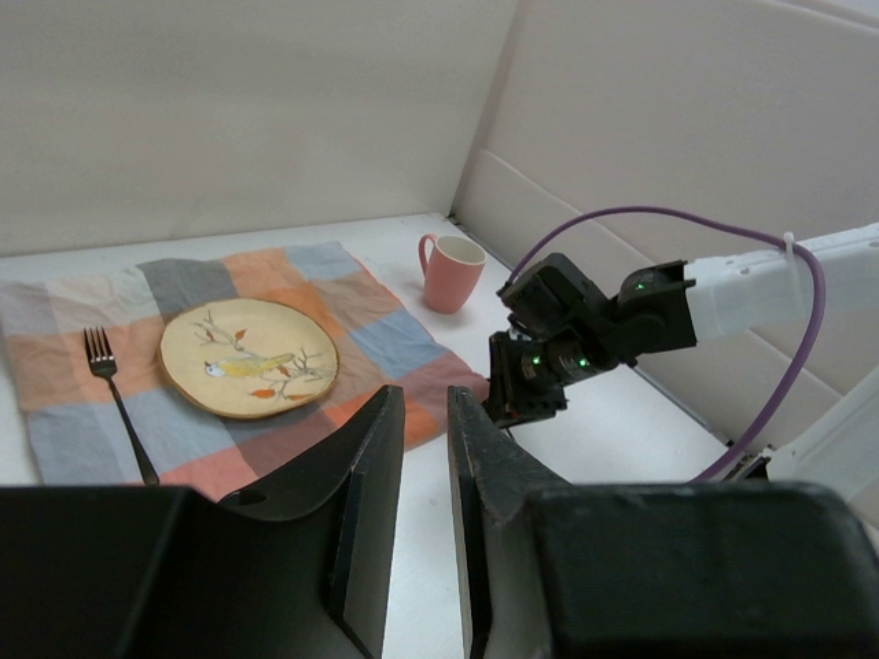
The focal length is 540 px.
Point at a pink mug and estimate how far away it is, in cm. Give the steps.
Pixel: (453, 268)
Opposite edges: (452, 236), (452, 312)
Size in the image = 312 − 236 = 76 px
Real size ≈ 11.5 cm
Depth = focal length × real size ÷ size in the image = 540 × 11.5 ÷ 76 = 81.7 cm
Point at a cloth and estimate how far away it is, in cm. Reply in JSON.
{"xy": [199, 449], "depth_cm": 51.8}
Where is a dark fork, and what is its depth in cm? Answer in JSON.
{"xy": [102, 363], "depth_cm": 55.2}
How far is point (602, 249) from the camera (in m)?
0.94
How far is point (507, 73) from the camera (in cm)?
98.7
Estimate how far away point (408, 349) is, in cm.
71.7
